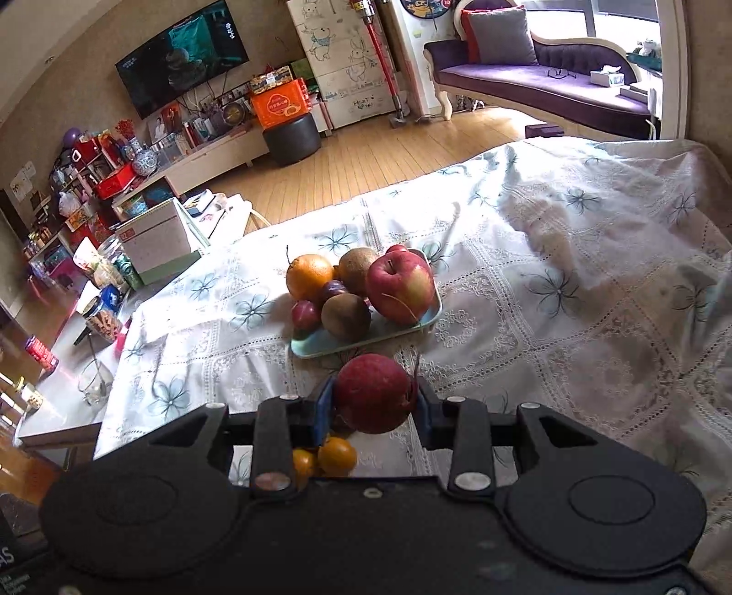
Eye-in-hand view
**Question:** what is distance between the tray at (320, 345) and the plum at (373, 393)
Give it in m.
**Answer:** Taking depth into account, the tray at (320, 345) and the plum at (373, 393) are 0.298 m apart.

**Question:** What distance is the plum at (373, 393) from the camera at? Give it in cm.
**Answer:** From the lens, the plum at (373, 393) is about 12.1 cm away.

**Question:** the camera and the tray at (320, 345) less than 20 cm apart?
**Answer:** No

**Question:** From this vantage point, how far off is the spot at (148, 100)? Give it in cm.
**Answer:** The spot at (148, 100) sits 226.3 cm from the camera.

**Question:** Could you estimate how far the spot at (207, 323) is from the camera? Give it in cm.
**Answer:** The spot at (207, 323) sits 48.3 cm from the camera.

